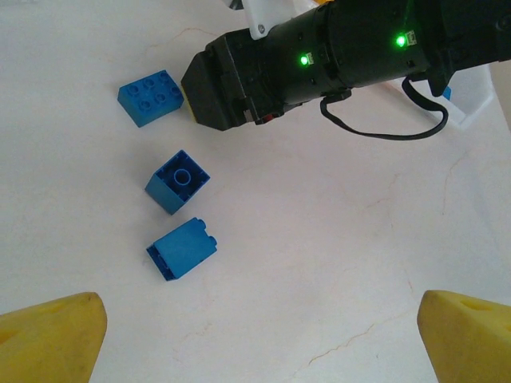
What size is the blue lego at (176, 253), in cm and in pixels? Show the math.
True span ≈ 4.6 cm
Edge pixels: (157, 266), (206, 234)
Span in pixels = √((206 − 157)² + (266 − 234)²) = 59 px
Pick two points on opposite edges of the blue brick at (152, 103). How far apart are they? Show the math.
True span ≈ 3.5 cm
Edge pixels: (141, 79), (159, 117)
Span in pixels = √((159 − 141)² + (117 − 79)²) = 42 px
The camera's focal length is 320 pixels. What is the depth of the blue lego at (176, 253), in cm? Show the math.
Depth = focal length × true span ÷ span in pixels = 320 × 4.6 ÷ 59 = 24.9 cm
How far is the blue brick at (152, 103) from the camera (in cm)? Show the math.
Depth = focal length × true span ÷ span in pixels = 320 × 3.5 ÷ 42 = 26.7 cm
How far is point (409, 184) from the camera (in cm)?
43.6
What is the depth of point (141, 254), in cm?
24.6
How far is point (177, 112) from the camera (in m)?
0.299
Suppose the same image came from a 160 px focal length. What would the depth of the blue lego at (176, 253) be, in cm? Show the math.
Depth = focal length × true span ÷ span in pixels = 160 × 4.6 ÷ 59 = 12.5 cm
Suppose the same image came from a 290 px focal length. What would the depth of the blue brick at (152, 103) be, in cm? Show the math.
Depth = focal length × true span ÷ span in pixels = 290 × 3.5 ÷ 42 = 24.2 cm
